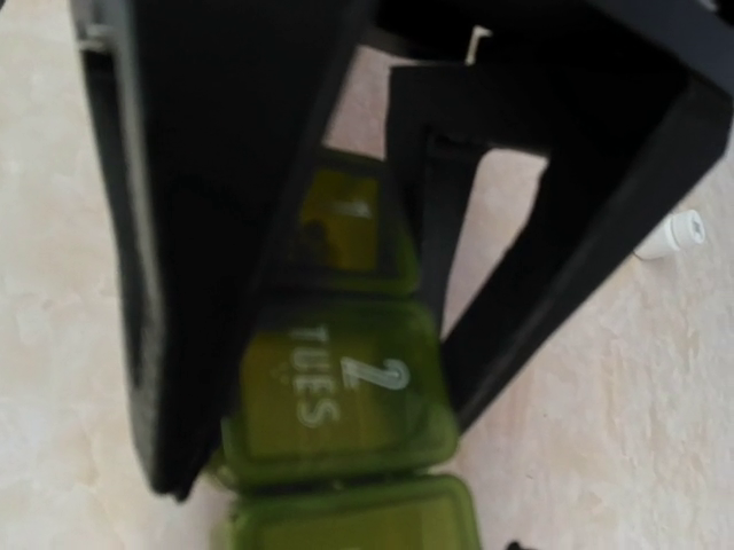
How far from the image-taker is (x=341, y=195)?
100mm

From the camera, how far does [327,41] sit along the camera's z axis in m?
0.05

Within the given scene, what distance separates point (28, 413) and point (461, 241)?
0.742 feet

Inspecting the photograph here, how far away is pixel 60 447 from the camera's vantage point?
0.599ft

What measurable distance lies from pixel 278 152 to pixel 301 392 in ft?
0.13

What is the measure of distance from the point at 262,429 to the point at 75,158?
18.7 centimetres

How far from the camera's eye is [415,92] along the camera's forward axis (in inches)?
4.34

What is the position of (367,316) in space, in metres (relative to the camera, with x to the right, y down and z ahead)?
(0.001, 0.006, 0.091)

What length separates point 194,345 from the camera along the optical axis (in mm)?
60

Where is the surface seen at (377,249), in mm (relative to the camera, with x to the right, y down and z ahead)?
(3, -4, 99)

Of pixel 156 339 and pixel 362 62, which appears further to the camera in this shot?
pixel 362 62

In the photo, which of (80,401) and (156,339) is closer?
(156,339)

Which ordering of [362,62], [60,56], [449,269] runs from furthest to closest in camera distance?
[362,62]
[60,56]
[449,269]

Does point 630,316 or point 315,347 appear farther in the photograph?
point 630,316

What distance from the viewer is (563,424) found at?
1.040 ft

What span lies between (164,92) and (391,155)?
3.10 inches

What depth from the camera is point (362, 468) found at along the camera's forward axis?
7.9 centimetres

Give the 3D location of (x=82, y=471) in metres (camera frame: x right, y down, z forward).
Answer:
(-0.096, 0.067, 0.184)

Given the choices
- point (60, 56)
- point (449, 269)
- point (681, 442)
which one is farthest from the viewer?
point (681, 442)

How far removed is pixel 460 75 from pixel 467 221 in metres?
0.23

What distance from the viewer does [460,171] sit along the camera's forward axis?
11.4cm

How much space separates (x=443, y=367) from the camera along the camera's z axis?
0.310 ft

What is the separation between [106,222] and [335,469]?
0.573 feet
